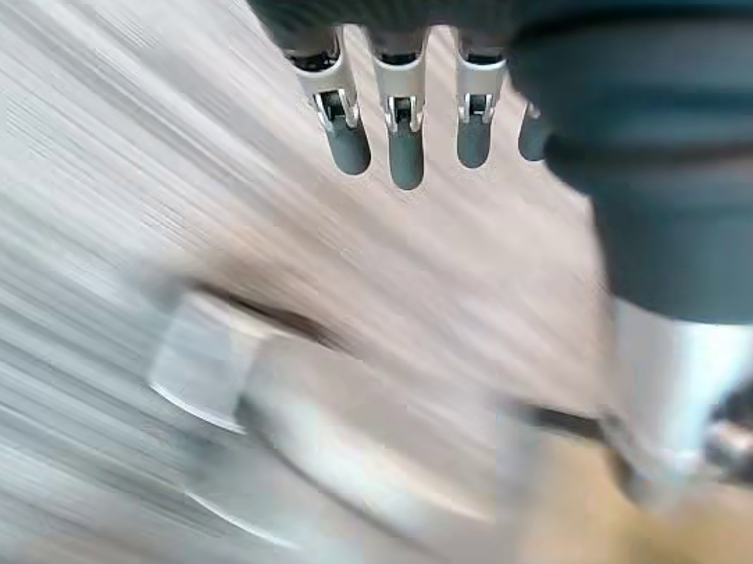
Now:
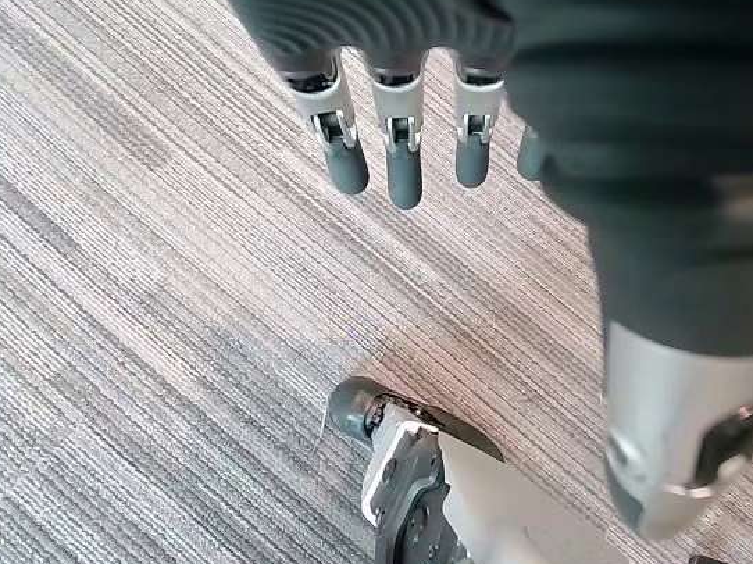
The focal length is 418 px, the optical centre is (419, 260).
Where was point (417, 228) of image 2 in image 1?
[233, 116]
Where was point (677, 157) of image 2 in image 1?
on the gripper
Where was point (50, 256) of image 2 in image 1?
out of view
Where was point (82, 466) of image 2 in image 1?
out of view
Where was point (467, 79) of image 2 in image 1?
on the gripper
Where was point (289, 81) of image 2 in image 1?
on the gripper
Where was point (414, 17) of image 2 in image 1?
on the gripper
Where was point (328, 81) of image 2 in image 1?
on the gripper
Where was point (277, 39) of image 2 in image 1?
on the gripper
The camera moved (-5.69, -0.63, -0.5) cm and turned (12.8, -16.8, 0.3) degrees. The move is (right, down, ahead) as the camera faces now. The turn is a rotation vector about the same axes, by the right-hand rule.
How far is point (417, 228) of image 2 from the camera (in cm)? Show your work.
Same point in image 1: (233, 116)
Lens distortion: small
With the camera's turn undone = (233, 116) rotated by (-12.8, 16.8, -0.3) degrees = (371, 223)
Shift in x = 371 - 417 = -46 px
Pixels from centre = 371 - 419 = -48 px
Depth = (focal length × move right - pixels from centre × move ahead) / shift = (418 × (-5.69) - (-48) × (-0.5)) / (-46) = (-2378.42 - 24) / (-46) = -2402.42 / (-46) = 52.2 cm
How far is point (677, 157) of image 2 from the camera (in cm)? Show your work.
Same point in image 1: it moves with the camera, so can't triangulate
Depth ≈ 4.5 cm
